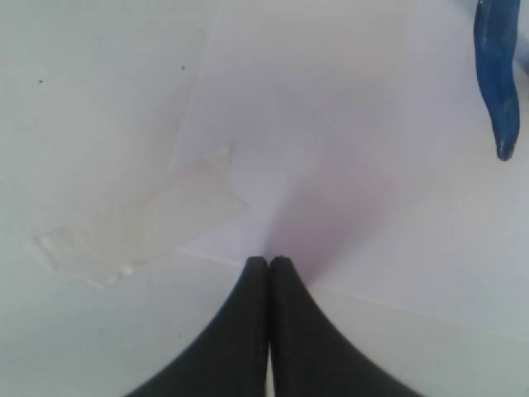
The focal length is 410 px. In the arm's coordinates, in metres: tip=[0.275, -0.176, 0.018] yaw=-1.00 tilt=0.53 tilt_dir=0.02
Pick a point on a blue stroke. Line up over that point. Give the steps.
Blue stroke: pixel (496, 74)
Where the gripper would land: (268, 287)
Error right in the image ~ 0.089 m
Error up in the image ~ 0.074 m
Image right, in the arm's axes = (cos(yaw), sin(yaw)) = (cos(-1.00), sin(-1.00)) = (0.540, -0.841)
Image up, in the arm's axes = (-sin(yaw), cos(yaw)) = (0.841, 0.540)
Move = error right * image right + error up * image up = 0.089 * (0.540, -0.841) + 0.074 * (0.841, 0.540) = (0.110, -0.035) m
Goal = tip + move = (0.275, -0.176) + (0.110, -0.035) = (0.385, -0.211) m
Length of the move = sqrt(0.110**2 + (-0.035)**2) = 0.115 m
Already lined up (within 0.02 m)? 0.115 >= 0.02, so no
